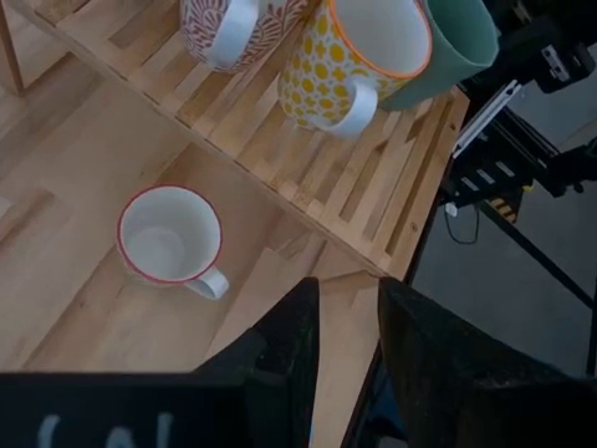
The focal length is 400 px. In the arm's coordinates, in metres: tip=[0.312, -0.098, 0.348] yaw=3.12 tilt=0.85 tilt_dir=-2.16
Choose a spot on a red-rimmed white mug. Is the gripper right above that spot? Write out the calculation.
Red-rimmed white mug: pixel (168, 224)
Where the gripper would land: (143, 349)
Offset right in the picture ≈ 0.003 m
Offset up in the picture ≈ 0.120 m
Picture right, in the arm's axes = (cos(yaw), sin(yaw)) = (cos(3.12), sin(3.12)) = (-1.000, 0.022)
Picture up, in the arm's axes = (-sin(yaw), cos(yaw)) = (-0.022, -1.000)
Move = offset right × picture right + offset up × picture up = 0.003 × (-1.000, 0.022) + 0.120 × (-0.022, -1.000) = (-0.006, -0.120) m
Target = tip + move = (0.312, -0.098) + (-0.006, -0.120) = (0.306, -0.218) m
Length of the move = √((-0.006)² + (-0.120)²) = 0.120 m
Lined up (within 0.02 m)? 0.120 ≥ 0.02, so no
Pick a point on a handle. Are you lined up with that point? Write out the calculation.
Handle: pixel (240, 19)
Where the gripper would land: (143, 349)
Offset right in the picture ≈ -0.011 m (as if seen from straight overhead; perspective puts the point's pixel right of the landing spot)
Offset up in the picture ≈ 0.170 m
Picture right, in the arm's axes = (cos(yaw), sin(yaw)) = (cos(3.12), sin(3.12)) = (-1.000, 0.022)
Picture up, in the arm's axes = (-sin(yaw), cos(yaw)) = (-0.022, -1.000)
Move = offset right × picture right + offset up × picture up = -0.011 × (-1.000, 0.022) + 0.170 × (-0.022, -1.000) = (0.007, -0.170) m
Target = tip + move = (0.312, -0.098) + (0.007, -0.170) = (0.319, -0.268) m
Length of the move = √(0.007² + (-0.170)²) = 0.170 m
Lined up (within 0.02 m)? 0.170 ≥ 0.02, so no
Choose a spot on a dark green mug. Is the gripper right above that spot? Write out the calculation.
Dark green mug: pixel (475, 32)
Where the gripper would land: (143, 349)
Offset right in the picture ≈ 0.204 m
Offset up in the picture ≈ 0.265 m
Picture right, in the arm's axes = (cos(yaw), sin(yaw)) = (cos(3.12), sin(3.12)) = (-1.000, 0.022)
Picture up, in the arm's axes = (-sin(yaw), cos(yaw)) = (-0.022, -1.000)
Move = offset right × picture right + offset up × picture up = 0.204 × (-1.000, 0.022) + 0.265 × (-0.022, -1.000) = (-0.210, -0.261) m
Target = tip + move = (0.312, -0.098) + (-0.210, -0.261) = (0.102, -0.359) m
Length of the move = √((-0.210)² + (-0.261)²) = 0.335 m
Lined up (within 0.02 m)? 0.335 ≥ 0.02, so no
